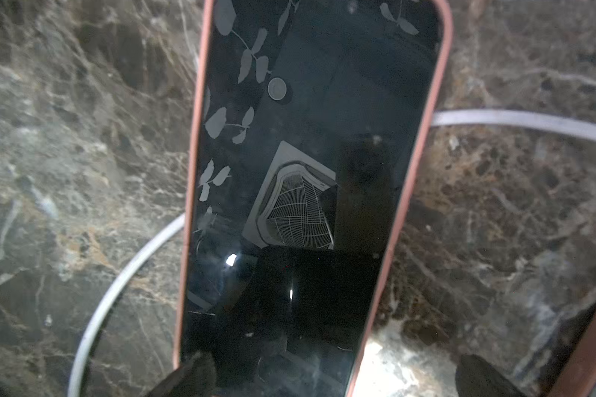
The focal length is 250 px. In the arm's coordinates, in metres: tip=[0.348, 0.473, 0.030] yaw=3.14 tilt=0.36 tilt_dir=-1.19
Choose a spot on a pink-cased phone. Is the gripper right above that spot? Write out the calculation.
Pink-cased phone: pixel (444, 46)
Going straight down, the gripper lands at: (334, 355)
Gap right in the picture ≈ 0.036 m
Gap up in the picture ≈ 0.105 m
Picture right, in the arm's axes = (cos(yaw), sin(yaw)) = (cos(3.14), sin(3.14)) = (-1.000, 0.002)
Picture up, in the arm's axes = (-sin(yaw), cos(yaw)) = (-0.002, -1.000)
Move = gap right × picture right + gap up × picture up = 0.036 × (-1.000, 0.002) + 0.105 × (-0.002, -1.000) = (-0.036, -0.105) m
New position = tip + move = (0.348, 0.473) + (-0.036, -0.105) = (0.312, 0.368) m
Length of the move = √((-0.036)² + (-0.105)²) = 0.111 m
Lined up (within 0.02 m)? 0.111 ≥ 0.02, so no
